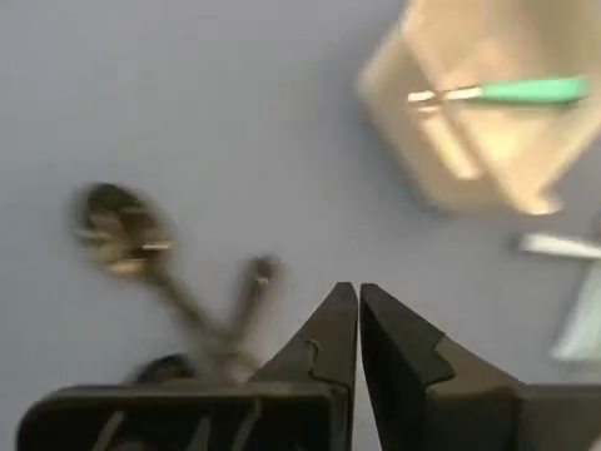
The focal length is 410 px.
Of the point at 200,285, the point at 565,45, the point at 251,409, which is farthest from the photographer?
the point at 565,45

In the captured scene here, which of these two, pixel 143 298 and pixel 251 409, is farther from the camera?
pixel 143 298

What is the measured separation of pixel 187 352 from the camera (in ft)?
0.768

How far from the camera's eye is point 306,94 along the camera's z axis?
0.267 meters

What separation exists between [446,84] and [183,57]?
185mm

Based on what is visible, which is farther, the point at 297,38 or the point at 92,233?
the point at 297,38

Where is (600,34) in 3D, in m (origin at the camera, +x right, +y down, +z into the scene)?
(0.227, -0.145, 0.294)

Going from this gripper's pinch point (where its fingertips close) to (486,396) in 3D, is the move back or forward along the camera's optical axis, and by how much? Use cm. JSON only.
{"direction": "back", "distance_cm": 6.8}

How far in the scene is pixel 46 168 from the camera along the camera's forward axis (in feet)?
0.724

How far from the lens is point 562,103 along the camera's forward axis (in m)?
0.321

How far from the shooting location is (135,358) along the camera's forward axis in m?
0.226

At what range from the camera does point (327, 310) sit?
0.087 meters

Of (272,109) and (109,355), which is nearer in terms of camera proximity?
(109,355)

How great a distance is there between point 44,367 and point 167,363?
2.36 inches

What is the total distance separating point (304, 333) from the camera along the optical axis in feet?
0.247

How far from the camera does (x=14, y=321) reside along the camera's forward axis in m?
0.212

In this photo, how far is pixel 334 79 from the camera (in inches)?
10.77

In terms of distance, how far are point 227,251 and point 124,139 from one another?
85mm

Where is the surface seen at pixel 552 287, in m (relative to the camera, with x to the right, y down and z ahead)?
(0.206, 0.051, 0.319)

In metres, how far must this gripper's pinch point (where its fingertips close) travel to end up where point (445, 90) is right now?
0.147

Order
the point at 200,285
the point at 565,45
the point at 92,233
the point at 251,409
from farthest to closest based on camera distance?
the point at 565,45 → the point at 200,285 → the point at 92,233 → the point at 251,409

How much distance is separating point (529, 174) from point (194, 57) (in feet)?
0.756

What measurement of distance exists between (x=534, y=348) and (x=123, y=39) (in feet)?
1.176

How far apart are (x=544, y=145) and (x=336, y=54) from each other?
0.556 feet

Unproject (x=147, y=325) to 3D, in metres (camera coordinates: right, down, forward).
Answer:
(-0.085, 0.055, 0.229)

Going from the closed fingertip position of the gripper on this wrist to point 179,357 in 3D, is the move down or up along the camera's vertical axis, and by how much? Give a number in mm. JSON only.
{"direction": "down", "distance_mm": 54}

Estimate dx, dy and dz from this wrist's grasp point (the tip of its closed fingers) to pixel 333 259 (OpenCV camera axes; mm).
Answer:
(6, 2, 156)
